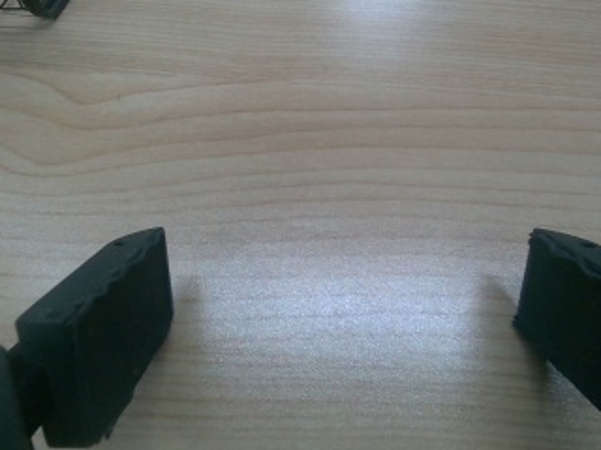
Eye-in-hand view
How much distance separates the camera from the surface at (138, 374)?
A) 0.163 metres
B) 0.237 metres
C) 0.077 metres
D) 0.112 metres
C

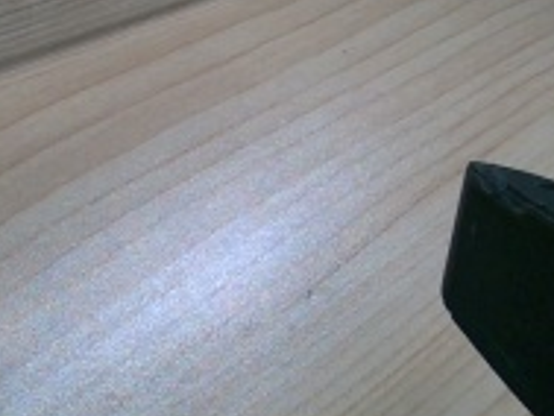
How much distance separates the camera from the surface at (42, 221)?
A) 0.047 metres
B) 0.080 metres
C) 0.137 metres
C

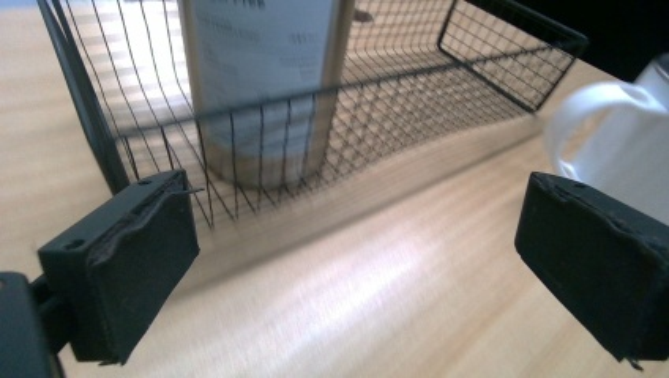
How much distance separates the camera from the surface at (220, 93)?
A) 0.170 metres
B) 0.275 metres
A

